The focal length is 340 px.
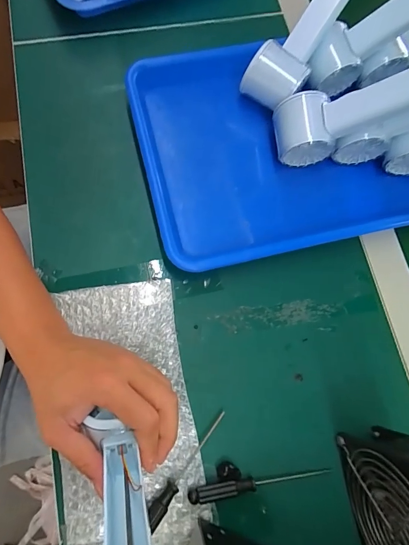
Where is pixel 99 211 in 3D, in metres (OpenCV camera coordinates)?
(-0.116, -0.068, 0.360)

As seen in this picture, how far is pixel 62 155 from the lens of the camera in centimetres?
36.3

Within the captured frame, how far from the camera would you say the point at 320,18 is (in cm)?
35.7

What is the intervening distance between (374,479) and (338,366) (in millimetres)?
98

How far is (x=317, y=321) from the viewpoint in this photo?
0.366 meters

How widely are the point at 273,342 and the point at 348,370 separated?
0.077 meters

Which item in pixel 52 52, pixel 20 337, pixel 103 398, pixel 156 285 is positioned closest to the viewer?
pixel 103 398

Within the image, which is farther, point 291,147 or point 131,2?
point 131,2

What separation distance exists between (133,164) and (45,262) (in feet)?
0.472

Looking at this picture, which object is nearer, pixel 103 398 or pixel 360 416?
pixel 103 398

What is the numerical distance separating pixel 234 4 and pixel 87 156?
0.286 m

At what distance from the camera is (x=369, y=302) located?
0.378 metres

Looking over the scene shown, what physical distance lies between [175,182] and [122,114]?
0.327 feet

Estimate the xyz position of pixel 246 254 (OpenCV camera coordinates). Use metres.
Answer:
(0.039, -0.018, 0.339)

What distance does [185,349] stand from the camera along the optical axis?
0.339 m

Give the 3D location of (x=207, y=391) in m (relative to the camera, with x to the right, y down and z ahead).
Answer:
(0.001, 0.112, 0.332)

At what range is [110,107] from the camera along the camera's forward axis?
0.378m

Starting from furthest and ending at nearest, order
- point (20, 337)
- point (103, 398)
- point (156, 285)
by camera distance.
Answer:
1. point (156, 285)
2. point (20, 337)
3. point (103, 398)

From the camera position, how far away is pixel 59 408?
243 mm

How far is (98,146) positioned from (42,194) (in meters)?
0.083

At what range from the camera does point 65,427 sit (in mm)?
244

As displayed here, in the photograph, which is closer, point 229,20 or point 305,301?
point 305,301

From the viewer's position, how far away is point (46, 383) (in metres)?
0.252
